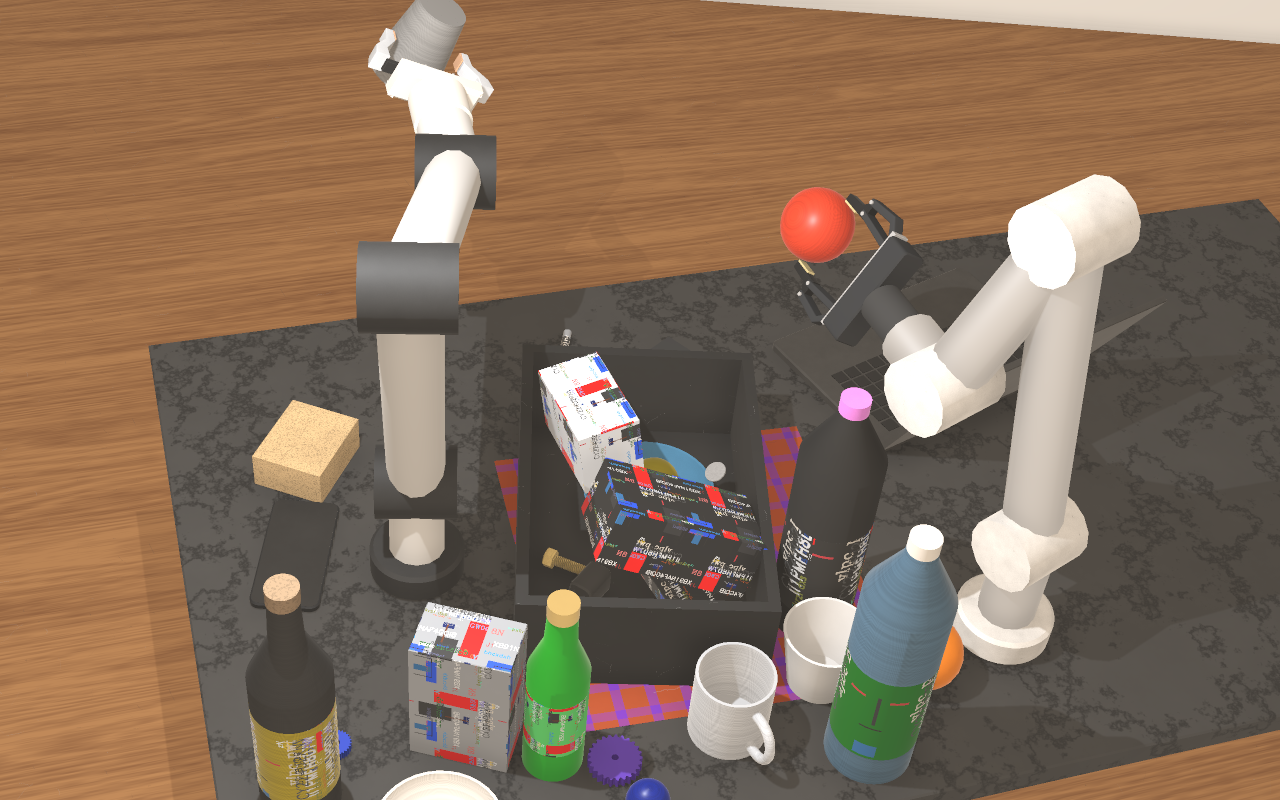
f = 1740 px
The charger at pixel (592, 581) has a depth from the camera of 1.8 m.
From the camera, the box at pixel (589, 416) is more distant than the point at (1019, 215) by 0.3 m.
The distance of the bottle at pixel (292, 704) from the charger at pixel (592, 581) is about 0.4 m.
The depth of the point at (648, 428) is 2.0 m.
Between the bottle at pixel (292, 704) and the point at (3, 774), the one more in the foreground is the bottle at pixel (292, 704).
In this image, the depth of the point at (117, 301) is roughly 3.3 m.
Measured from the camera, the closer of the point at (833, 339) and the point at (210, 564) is the point at (210, 564).
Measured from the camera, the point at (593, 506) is 1.8 m away.
